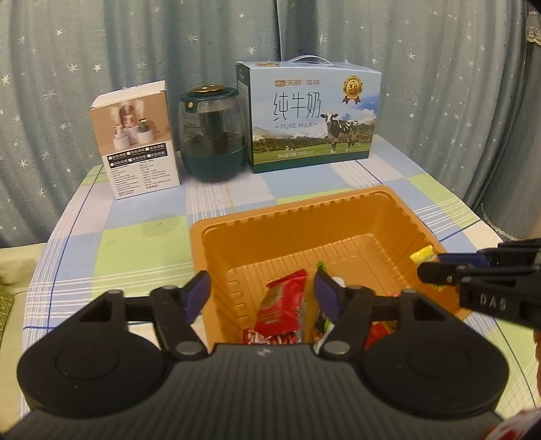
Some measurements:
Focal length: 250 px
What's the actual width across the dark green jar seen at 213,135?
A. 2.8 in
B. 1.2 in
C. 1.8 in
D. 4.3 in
D. 4.3 in

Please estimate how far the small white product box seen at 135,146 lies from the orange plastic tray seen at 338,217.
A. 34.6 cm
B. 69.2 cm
A. 34.6 cm

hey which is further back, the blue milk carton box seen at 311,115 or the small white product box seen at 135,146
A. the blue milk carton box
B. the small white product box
A. the blue milk carton box

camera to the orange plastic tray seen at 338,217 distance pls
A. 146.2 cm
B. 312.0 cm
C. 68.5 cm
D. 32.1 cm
D. 32.1 cm

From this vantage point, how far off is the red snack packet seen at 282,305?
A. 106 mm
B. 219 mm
B. 219 mm

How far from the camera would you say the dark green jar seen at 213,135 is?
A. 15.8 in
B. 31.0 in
A. 15.8 in

